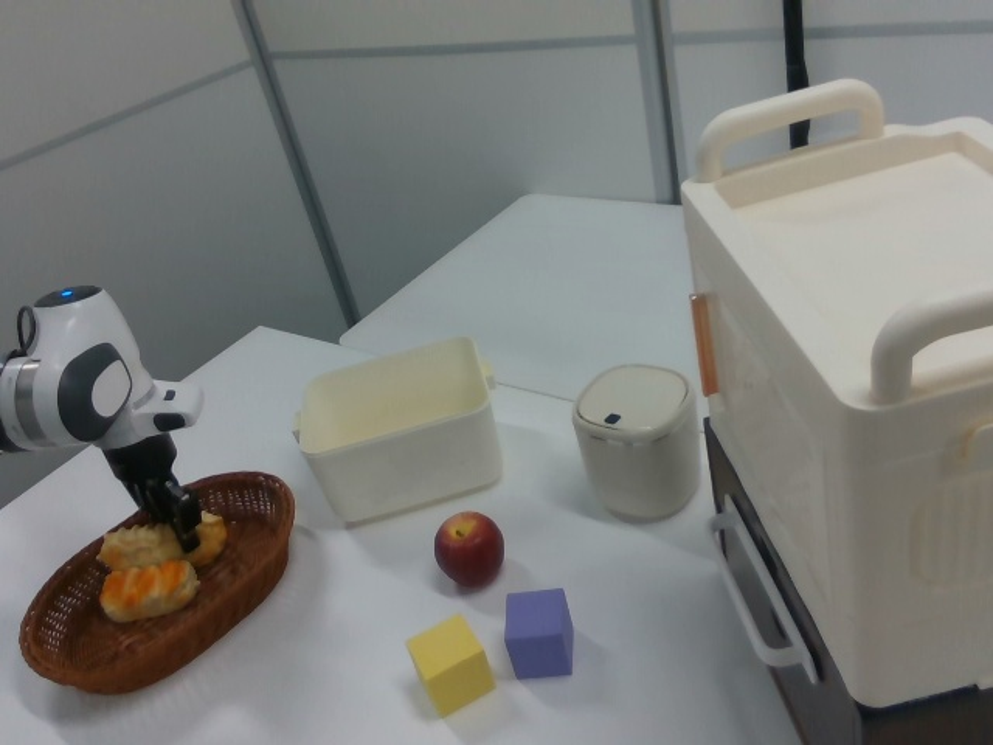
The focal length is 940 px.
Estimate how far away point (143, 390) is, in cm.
106.0
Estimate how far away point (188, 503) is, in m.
1.11
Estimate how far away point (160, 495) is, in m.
1.12
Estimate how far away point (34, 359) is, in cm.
94.9
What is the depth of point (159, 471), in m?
1.10
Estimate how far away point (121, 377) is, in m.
0.99
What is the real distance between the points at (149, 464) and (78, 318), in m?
0.20
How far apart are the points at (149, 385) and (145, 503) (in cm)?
17.3
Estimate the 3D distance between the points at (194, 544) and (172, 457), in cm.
12.3
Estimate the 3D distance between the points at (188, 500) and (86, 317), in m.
0.25
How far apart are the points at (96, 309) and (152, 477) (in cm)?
21.7
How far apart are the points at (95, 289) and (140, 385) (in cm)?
11.7
